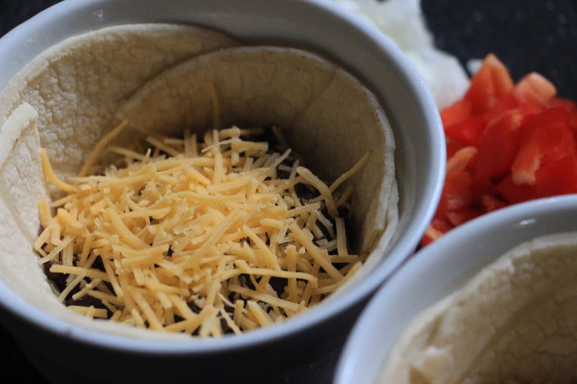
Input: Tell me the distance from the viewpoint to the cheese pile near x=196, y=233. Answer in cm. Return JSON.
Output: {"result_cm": 20.1}
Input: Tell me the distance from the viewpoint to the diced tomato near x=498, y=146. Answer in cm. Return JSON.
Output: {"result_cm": 25.5}
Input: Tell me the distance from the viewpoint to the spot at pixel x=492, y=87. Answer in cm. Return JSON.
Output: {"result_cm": 28.5}
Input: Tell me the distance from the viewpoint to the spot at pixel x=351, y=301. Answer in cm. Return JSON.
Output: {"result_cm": 18.0}
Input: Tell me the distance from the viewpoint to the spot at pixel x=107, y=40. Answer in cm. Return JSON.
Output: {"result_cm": 22.5}
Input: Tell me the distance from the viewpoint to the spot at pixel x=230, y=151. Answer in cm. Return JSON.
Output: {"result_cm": 22.8}
